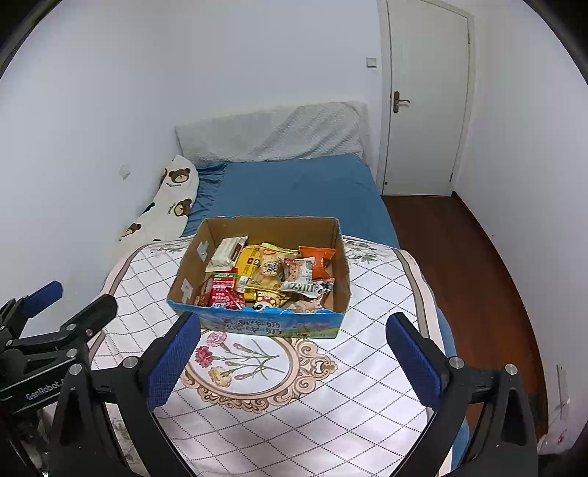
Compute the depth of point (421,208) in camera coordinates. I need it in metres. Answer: roughly 1.8 m
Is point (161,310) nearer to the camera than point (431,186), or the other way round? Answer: point (161,310)
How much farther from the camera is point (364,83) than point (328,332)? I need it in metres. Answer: roughly 0.9 m
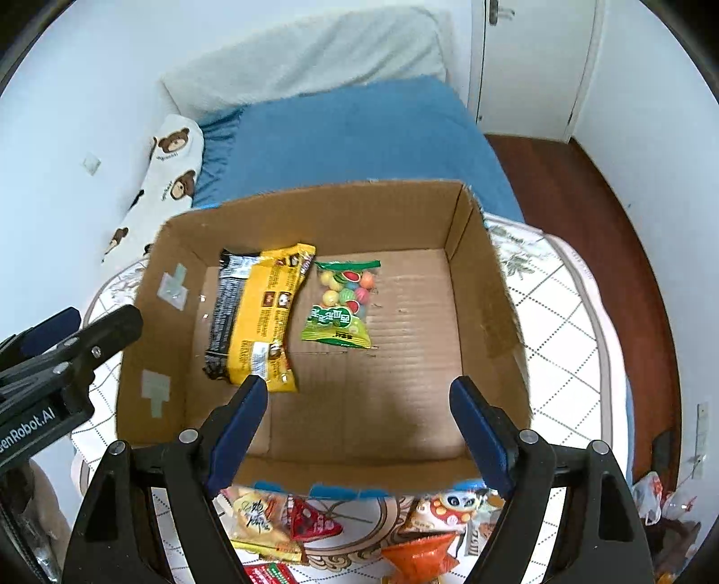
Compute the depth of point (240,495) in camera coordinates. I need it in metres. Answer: roughly 0.2 m
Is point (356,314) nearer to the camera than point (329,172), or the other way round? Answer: point (356,314)
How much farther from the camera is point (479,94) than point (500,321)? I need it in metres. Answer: roughly 1.0 m
